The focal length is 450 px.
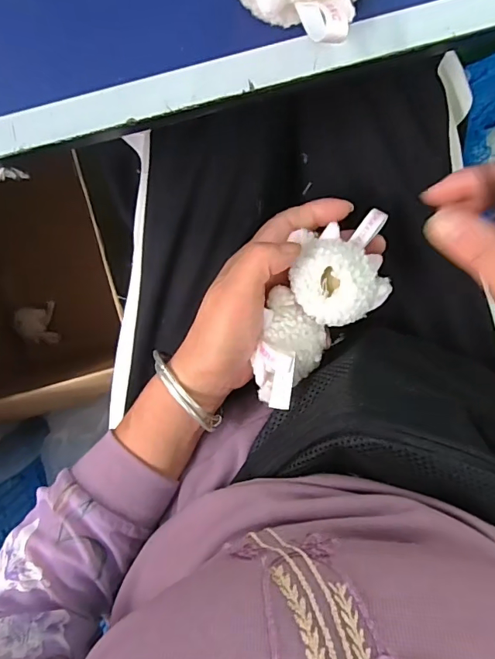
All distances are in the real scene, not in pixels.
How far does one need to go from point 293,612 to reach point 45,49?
30.5cm

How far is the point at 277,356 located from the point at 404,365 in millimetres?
95

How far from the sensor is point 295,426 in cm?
29.5

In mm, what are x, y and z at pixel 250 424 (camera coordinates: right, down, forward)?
(2, 70, 331)

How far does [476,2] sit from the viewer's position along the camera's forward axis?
9.23 inches

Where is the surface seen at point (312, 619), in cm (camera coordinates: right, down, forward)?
(2.7, 11.8, 18.2)

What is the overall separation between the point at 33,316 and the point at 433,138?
0.651 meters

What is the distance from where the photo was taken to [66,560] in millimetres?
292

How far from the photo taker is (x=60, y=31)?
247 mm

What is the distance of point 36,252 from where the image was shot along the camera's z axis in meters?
0.746

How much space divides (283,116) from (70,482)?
0.303 meters

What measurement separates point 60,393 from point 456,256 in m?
0.467

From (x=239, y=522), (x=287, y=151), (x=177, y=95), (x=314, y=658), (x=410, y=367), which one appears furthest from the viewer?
(x=287, y=151)

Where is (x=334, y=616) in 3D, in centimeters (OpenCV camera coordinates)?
(3.6, 11.8, 18.4)

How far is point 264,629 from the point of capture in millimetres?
178

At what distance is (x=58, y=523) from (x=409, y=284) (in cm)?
29.8

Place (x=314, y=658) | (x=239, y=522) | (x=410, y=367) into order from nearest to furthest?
(x=314, y=658), (x=239, y=522), (x=410, y=367)

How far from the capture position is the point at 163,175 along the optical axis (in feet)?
1.112

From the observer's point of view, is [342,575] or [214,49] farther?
[214,49]

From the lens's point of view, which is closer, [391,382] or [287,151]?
[391,382]

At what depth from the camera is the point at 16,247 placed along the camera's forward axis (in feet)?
2.329

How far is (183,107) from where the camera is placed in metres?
0.240
